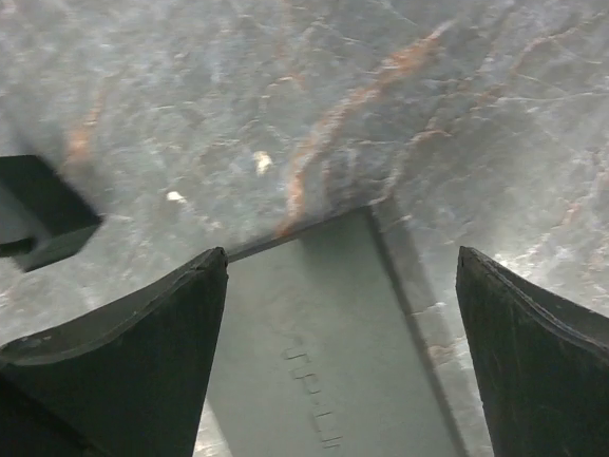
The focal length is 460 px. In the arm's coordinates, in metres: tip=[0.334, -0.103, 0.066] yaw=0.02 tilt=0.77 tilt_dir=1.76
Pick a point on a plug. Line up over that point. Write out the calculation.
Plug: pixel (22, 204)
Going straight down, the gripper lands at: (359, 233)
Offset right in the image ≈ -0.146 m
Offset up in the image ≈ 0.011 m
Image right, in the arm's axes = (cos(yaw), sin(yaw)) = (cos(0.02), sin(0.02)) = (1.000, 0.020)
Image up, in the arm's axes = (-sin(yaw), cos(yaw)) = (-0.020, 1.000)
Move = offset right × image right + offset up × image up = -0.146 × (1.000, 0.020) + 0.011 × (-0.020, 1.000) = (-0.146, 0.008) m
New position = tip + move = (0.334, -0.103) + (-0.146, 0.008) = (0.188, -0.095) m
Length of the move = √((-0.146)² + 0.008²) = 0.146 m
Lined up before the move (within 0.02 m)? 0.146 ≥ 0.02, so no
